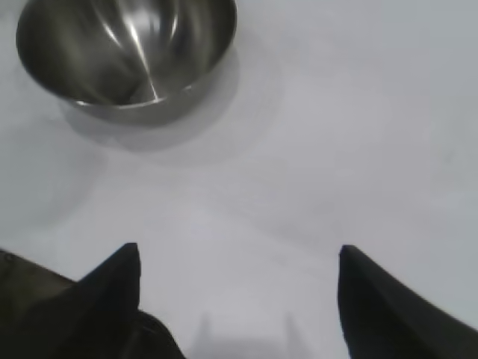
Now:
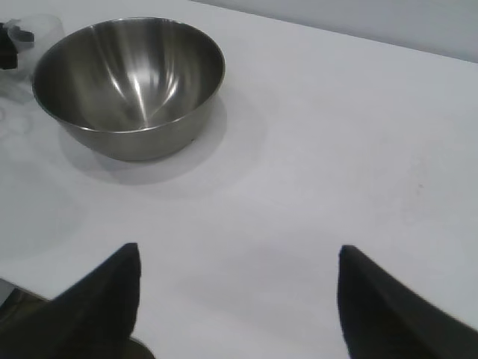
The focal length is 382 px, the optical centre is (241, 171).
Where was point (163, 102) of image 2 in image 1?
[167, 48]
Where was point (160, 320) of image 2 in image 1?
[175, 302]
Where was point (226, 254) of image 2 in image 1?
[241, 231]
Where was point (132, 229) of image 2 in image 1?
[142, 203]
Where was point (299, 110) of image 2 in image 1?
[321, 55]
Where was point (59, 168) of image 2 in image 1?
[59, 133]
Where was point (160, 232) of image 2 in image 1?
[172, 207]
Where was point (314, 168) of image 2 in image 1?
[336, 129]
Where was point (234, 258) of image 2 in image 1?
[250, 235]
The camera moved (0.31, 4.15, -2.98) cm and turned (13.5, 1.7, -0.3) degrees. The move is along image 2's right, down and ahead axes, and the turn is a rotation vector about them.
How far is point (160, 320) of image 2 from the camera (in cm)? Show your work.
In image 1: (175, 302)
Lens distortion: small
Without the rotation = (175, 302) rotated by (-13.5, -1.7, 0.3) degrees = (153, 414)
Disparity in y = 414 - 320 = 94 px
Pixels from centre = 414 - 171 = 243 px
Depth = (focal length × move down - pixels from centre × move ahead) / disparity = (382 × 4.15 - 243 × (-2.98)) / 94 = (1585.3 - (-724.14)) / 94 = 2309.44 / 94 = 24.6 cm
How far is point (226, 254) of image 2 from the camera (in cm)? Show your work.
In image 1: (241, 231)
Lens distortion: small
Without the rotation = (241, 231) rotated by (-13.5, -1.7, 0.3) degrees = (229, 329)
Disparity in y = 329 - 254 = 75 px
Pixels from centre = 329 - 171 = 158 px
Depth = (focal length × move down - pixels from centre × move ahead) / disparity = (382 × 4.15 - 158 × (-2.98)) / 75 = (1585.3 - (-470.84)) / 75 = 2056.14 / 75 = 27.4 cm
